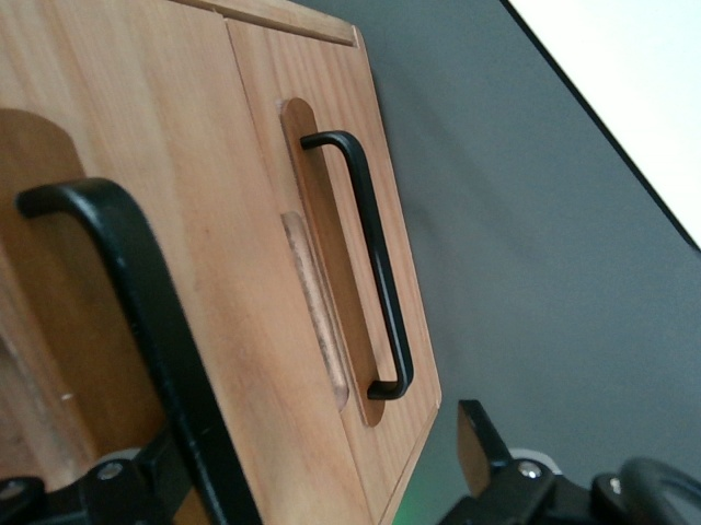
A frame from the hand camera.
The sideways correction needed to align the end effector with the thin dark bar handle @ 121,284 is 2 inches left.
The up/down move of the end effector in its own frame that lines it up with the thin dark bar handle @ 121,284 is 2 inches up.
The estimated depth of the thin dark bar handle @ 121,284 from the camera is 4 inches.
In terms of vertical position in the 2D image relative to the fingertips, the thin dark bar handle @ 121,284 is further up.
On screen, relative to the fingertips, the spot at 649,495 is lower.
